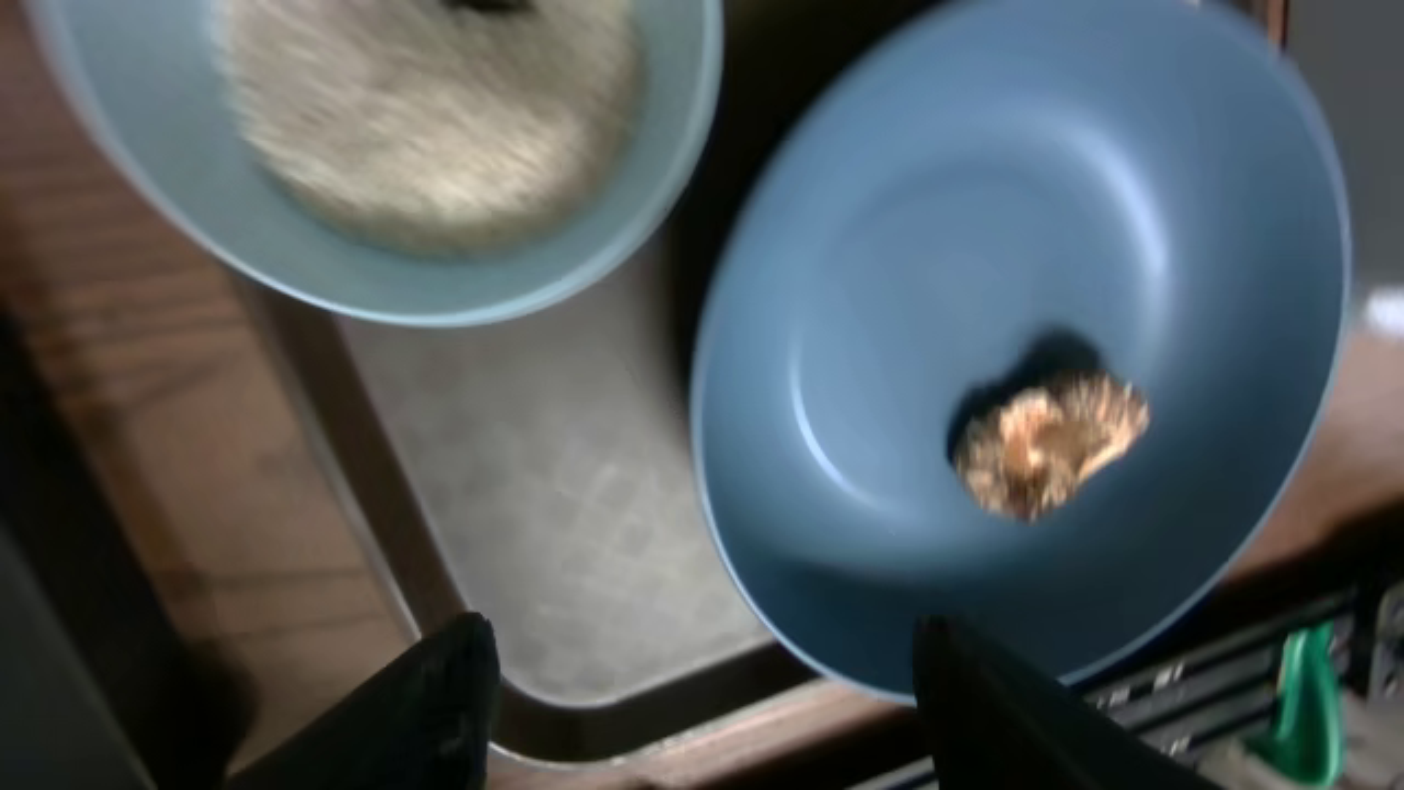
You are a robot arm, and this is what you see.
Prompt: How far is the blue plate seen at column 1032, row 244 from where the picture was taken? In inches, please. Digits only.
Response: 9.0

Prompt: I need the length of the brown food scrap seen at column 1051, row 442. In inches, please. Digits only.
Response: 2.4

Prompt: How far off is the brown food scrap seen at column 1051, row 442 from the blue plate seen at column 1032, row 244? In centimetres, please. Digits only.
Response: 6.4

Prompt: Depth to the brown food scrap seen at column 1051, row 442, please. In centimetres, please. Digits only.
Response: 23.0

